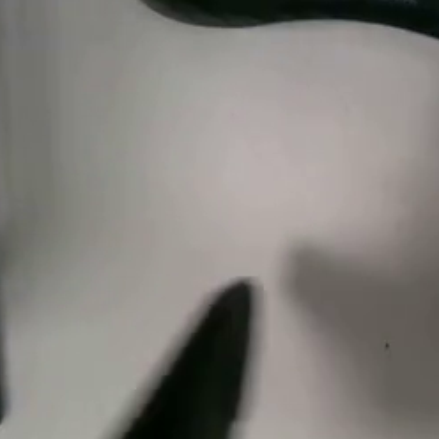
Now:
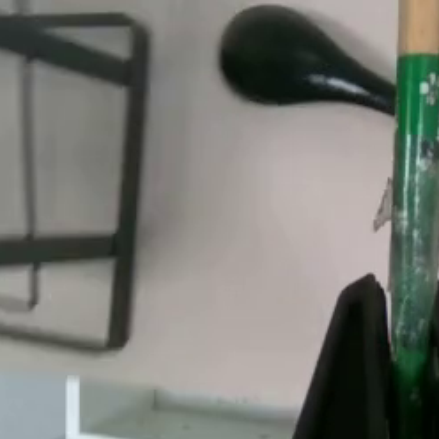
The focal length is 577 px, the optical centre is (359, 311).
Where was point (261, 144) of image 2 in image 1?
[192, 87]
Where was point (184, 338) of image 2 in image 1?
[92, 416]
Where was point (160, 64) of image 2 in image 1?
out of view
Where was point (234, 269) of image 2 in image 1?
[163, 309]
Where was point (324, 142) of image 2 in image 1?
[309, 84]
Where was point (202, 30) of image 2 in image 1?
out of view
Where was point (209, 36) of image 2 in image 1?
out of view
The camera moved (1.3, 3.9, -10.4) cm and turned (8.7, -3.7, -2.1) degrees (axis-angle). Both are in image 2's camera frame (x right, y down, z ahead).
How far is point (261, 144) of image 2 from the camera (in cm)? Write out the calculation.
Match in image 1: (192, 87)
Lens distortion: small
Without the rotation = (192, 87) rotated by (-8.7, 3.7, 2.1) degrees = (245, 181)
Disparity in y = 181 − 144 = 37 px
Pixels from centre = 181 − 311 = -130 px
Depth = (focal length × move down − pixels from centre × move ahead) / disparity = (577 × 3.9 − (-130) × (-10.4)) / 37 = (2250.3 − 1352) / 37 = 898.3 / 37 = 24.3 cm
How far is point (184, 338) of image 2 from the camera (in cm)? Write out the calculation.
Match in image 1: (92, 416)
Lens distortion: small
Without the rotation = (92, 416) rotated by (-8.7, 3.7, 2.1) degrees = (122, 496)
Disparity in y = 496 − 338 = 158 px
Pixels from centre = 496 − 311 = 185 px
Depth = (focal length × move down − pixels from centre × move ahead) / disparity = (577 × 3.9 − 185 × (-10.4)) / 158 = (2250.3 − (-1924)) / 158 = 4174.3 / 158 = 26.4 cm
